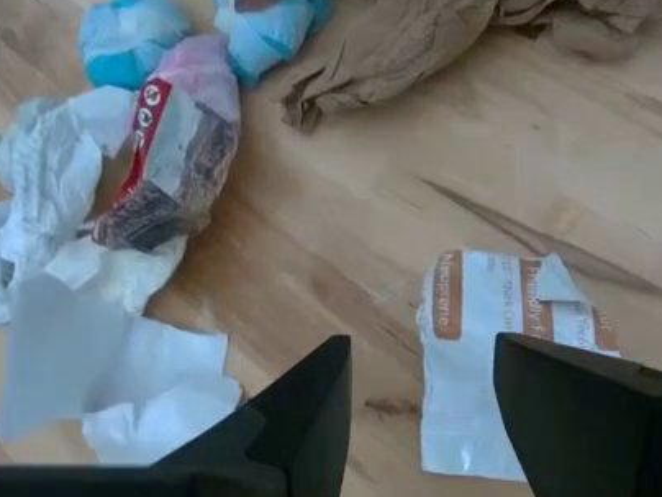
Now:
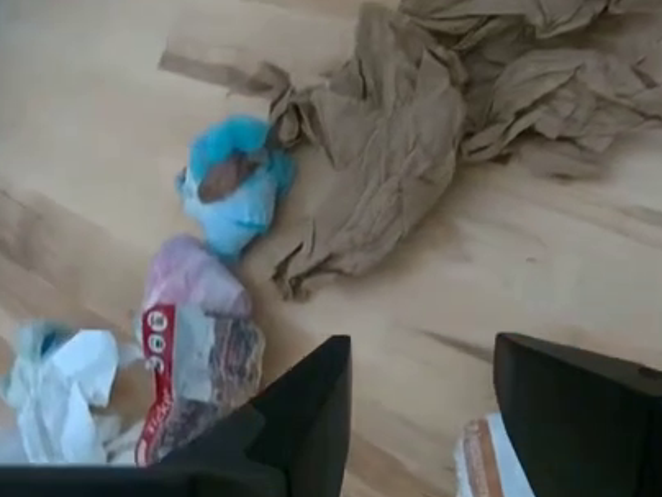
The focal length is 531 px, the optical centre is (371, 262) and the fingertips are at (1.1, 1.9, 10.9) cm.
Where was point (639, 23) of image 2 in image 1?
out of view
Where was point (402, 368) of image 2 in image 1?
[392, 207]
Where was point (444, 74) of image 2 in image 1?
out of view
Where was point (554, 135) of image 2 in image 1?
[590, 6]
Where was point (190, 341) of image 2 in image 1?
[176, 129]
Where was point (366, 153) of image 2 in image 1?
out of view
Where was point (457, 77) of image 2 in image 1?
out of view
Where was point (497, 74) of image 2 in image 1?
out of view
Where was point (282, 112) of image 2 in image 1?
out of view
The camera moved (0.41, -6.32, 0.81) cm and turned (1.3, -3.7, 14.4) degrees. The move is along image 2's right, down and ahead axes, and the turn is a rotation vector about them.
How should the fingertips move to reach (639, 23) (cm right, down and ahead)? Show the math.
Same point in image 1: out of view, so can't triangulate
Depth ≈ 17.4 cm
Right of the camera = (x - centre x) · depth / focal length = (639 - 371) · 17.4 / 531 = 8.8 cm
Down from the camera = (y - centre y) · depth / focal length = (23 - 262) · 17.4 / 531 = -7.8 cm
Offset = (right, down, depth) - fingertips = (8.8, -7.8, 17.4) - (1.1, 1.9, 10.9) = (7.7, -9.7, 6.5) cm
Would the fingertips close on that exact spot? no
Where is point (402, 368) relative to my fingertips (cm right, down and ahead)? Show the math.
Same point in image 1: (392, 207)
Lens distortion: small
Corrected for the turn = (392, 207) rotated by (-1.3, 3.7, -14.4) degrees = (413, 211)
Disparity in y = 211 - 368 = -157 px
Pixels from centre = 211 - 262 = -51 px
Depth = (focal length · move down - pixels from centre · move ahead) / disparity = (531 · (-6.32) - (-51) · 0.81) / (-157) = (-3355.92 - (-41.31)) / (-157) = -3314.61 / (-157) = 21.1 cm
Right of the camera = (x - centre x) · depth / focal length = (402 - 371) · 21.1 / 531 = 1.2 cm
Down from the camera = (y - centre y) · depth / focal length = (368 - 262) · 21.1 / 531 = 4.2 cm
Offset = (right, down, depth) - fingertips = (1.2, 4.2, 21.1) - (1.1, 1.9, 10.9) = (0.1, 2.3, 10.2) cm
Would the fingertips close on that exact spot? no
